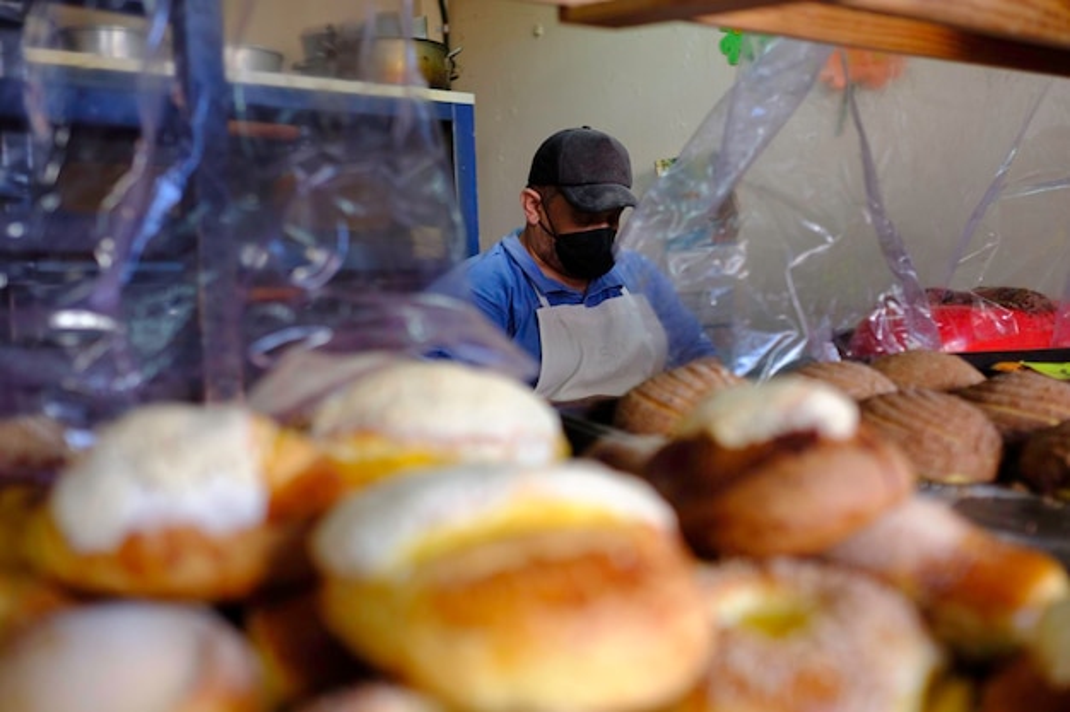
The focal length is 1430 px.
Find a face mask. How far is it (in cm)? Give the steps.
Location: (585, 251)
Opposite edges: (539, 226), (614, 258)
Size in pixels = √((614 − 539)² + (258 − 226)²) = 82 px
Real size ≈ 16.9 cm
Depth = focal length × real size ÷ size in pixels = 1430 × 16.9 ÷ 82 = 294.7 cm
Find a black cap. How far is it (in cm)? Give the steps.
Location: (585, 169)
Opposite edges: (537, 151), (636, 200)
Size in pixels = √((636 − 537)² + (200 − 151)²) = 110 px
Real size ≈ 23.0 cm
Depth = focal length × real size ÷ size in pixels = 1430 × 23.0 ÷ 110 = 299.0 cm
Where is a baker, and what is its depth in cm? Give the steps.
Location: (580, 277)
Opposite edges: (539, 147), (614, 396)
Size in pixels = √((614 − 539)² + (396 − 147)²) = 260 px
Real size ≈ 54.1 cm
Depth = focal length × real size ÷ size in pixels = 1430 × 54.1 ÷ 260 = 297.6 cm
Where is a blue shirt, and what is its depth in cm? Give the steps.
Location: (523, 282)
Opposite edges: (441, 279), (701, 326)
Size in pixels = √((701 − 441)² + (326 − 279)²) = 264 px
Real size ≈ 56.2 cm
Depth = focal length × real size ÷ size in pixels = 1430 × 56.2 ÷ 264 = 304.4 cm
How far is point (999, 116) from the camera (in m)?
2.777
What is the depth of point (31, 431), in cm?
158.6
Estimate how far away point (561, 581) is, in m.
1.387
